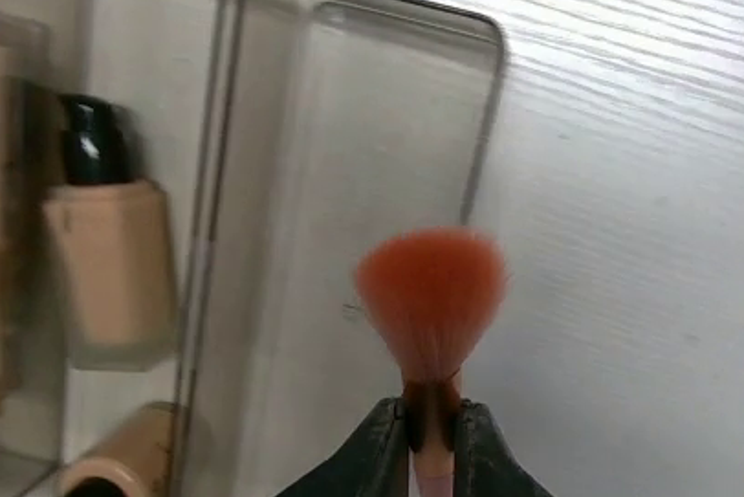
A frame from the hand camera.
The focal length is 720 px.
Prompt: If you put the tan bottle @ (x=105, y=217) next to the dark cap @ (x=94, y=140) on a table, which would be longer?
Response: the tan bottle

Prompt: left or right: which way should the tan bottle move to be centred horizontally in the shot?
Response: right

Prompt: To reach the tan bottle in this image, which way should the dark cap @ (x=94, y=140) go vertically?
Response: down

